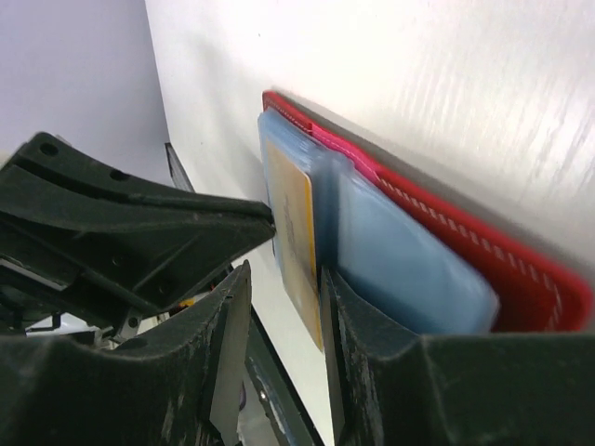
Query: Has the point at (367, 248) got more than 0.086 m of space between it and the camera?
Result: yes
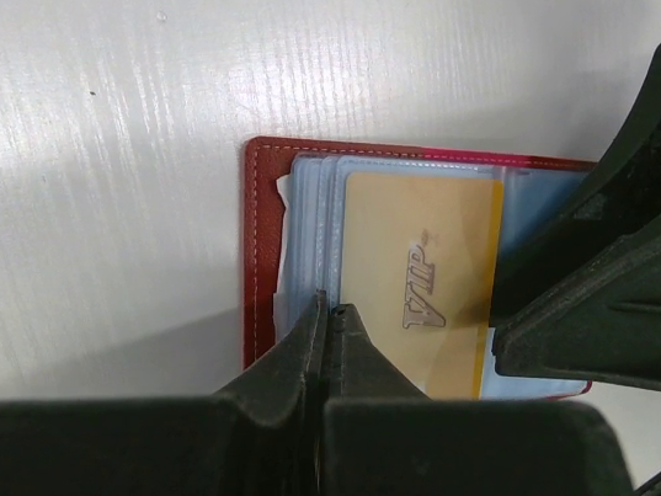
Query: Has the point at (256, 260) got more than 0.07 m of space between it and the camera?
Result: yes
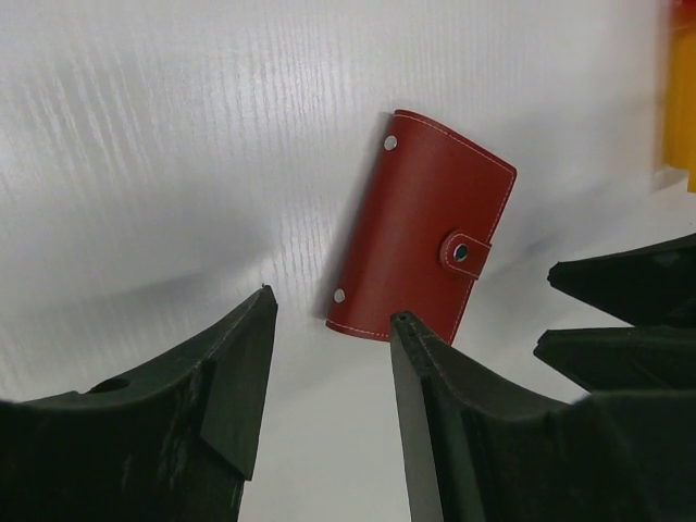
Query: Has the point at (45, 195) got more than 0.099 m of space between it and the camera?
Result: yes
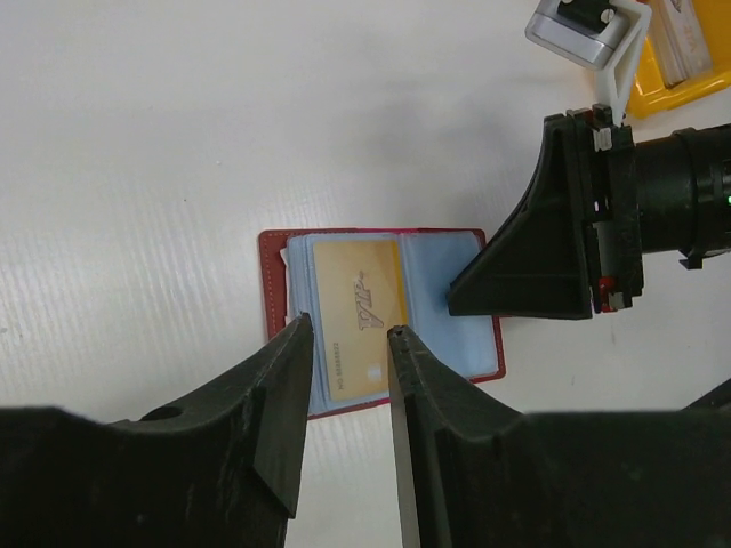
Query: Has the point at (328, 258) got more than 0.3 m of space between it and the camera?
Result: no
